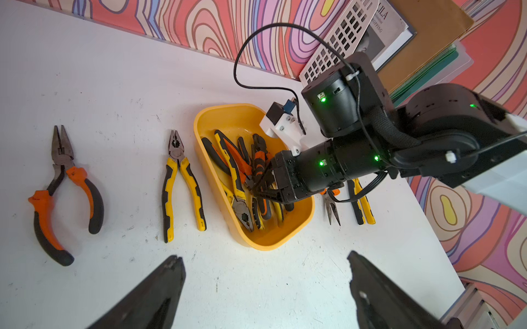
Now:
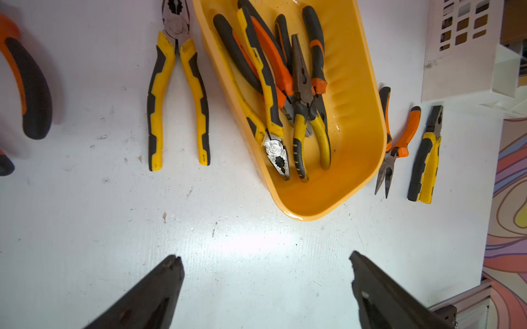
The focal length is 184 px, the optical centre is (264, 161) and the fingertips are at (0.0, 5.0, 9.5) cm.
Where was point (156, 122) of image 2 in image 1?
[168, 207]
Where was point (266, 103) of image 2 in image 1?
[232, 178]
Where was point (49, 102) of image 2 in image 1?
[103, 209]
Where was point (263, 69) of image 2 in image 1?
[230, 159]
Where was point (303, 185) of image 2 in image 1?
[263, 232]
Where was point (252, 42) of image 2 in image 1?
[223, 147]
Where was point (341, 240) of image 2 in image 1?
[323, 271]
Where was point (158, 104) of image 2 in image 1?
[169, 196]
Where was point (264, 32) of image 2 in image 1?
[229, 144]
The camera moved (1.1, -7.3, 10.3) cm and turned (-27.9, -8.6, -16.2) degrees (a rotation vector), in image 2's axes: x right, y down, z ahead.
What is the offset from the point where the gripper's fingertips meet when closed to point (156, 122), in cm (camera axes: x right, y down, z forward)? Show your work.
Same point in image 1: (168, 207)
Lens distortion: small
Without the rotation = (168, 207) rotated by (27.9, 8.6, 16.2) degrees = (203, 92)
Parallax in x = 203 - 156 = 47 px
Pixels from centre = 203 - 264 = -61 px
Depth = (focal length * move right - pixels from centre * move ahead) / parallax = (184 * 1.1 - (-61) * 10.3) / 47 = (202.4 - (-628.3)) / 47 = 830.7 / 47 = 17.7 cm
Right of the camera ≈ -10.4 cm
Down from the camera ≈ -3.5 cm
From the fingertips = (right, down, depth) - fingertips = (-10.4, -3.5, 17.7) - (0.0, 5.0, 9.5) = (-10.4, -8.5, 8.2) cm
Between the fingers? no
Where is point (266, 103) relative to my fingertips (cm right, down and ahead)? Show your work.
Same point in image 1: (232, 178)
Lens distortion: small, but non-square pixels can throw off triangulation
Depth by eye ≈ 20.0 cm
Right of the camera ≈ 0.2 cm
Down from the camera ≈ -5.9 cm
From the fingertips = (right, down, depth) - fingertips = (0.2, -5.9, 20.0) - (0.0, 5.0, 9.5) = (0.2, -10.9, 10.5) cm
Between the fingers? no
